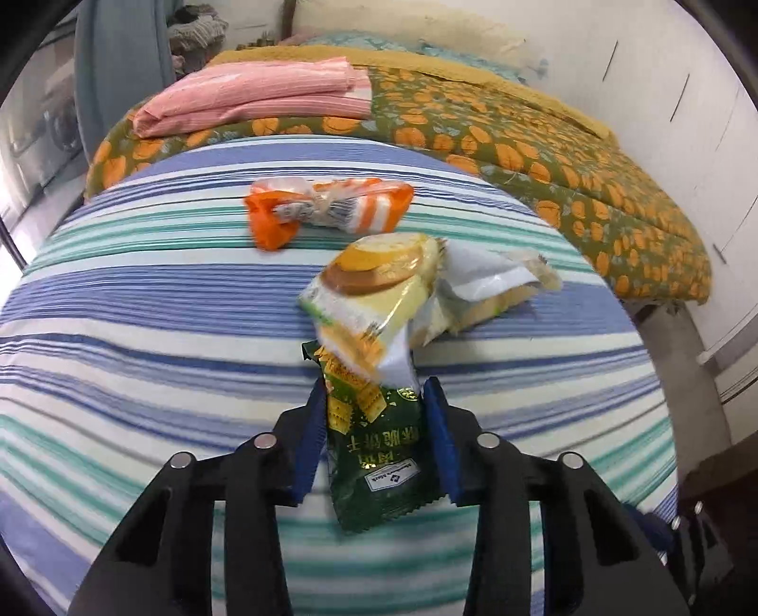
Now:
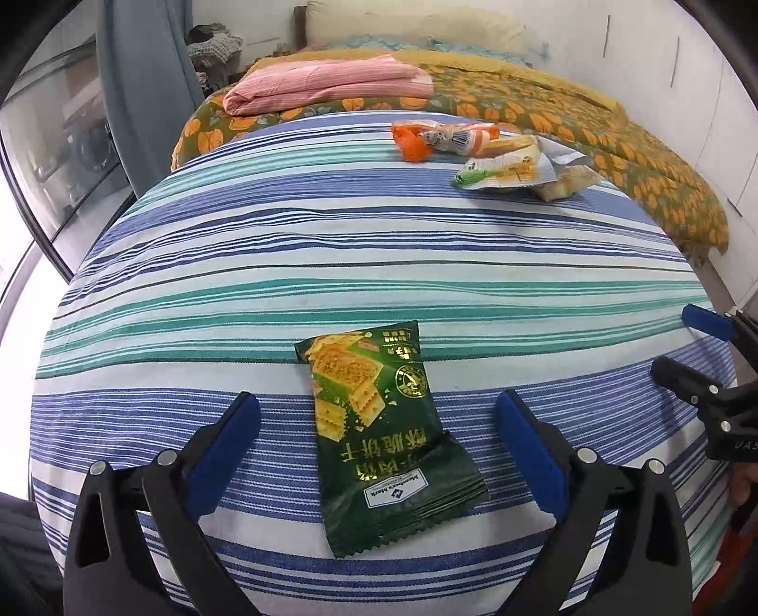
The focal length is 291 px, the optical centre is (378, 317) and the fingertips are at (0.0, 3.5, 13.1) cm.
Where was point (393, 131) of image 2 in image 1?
[247, 202]
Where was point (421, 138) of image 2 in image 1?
[276, 215]
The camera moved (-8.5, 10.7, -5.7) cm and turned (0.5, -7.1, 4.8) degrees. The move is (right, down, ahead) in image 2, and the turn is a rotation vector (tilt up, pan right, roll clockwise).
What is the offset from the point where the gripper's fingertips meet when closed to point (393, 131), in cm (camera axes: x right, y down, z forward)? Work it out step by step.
Same point in image 1: (247, 202)
Lens distortion: too large to triangulate
Estimated depth ≈ 23.1 cm
Right of the camera ≈ 1.4 cm
Down from the camera ≈ -17.3 cm
From the fingertips = (right, down, depth) − fingertips = (1.4, -17.3, 23.1) − (0.0, 3.5, 13.1) = (1.4, -20.8, 10.0) cm
Between the fingers? no
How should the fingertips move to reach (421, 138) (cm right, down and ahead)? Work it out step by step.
Same point in image 1: (276, 215)
Lens distortion: too large to triangulate
Estimated depth ≈ 22.7 cm
Right of the camera ≈ 3.9 cm
Down from the camera ≈ -16.4 cm
From the fingertips = (right, down, depth) − fingertips = (3.9, -16.4, 22.7) − (0.0, 3.5, 13.1) = (3.9, -19.9, 9.6) cm
Between the fingers? no
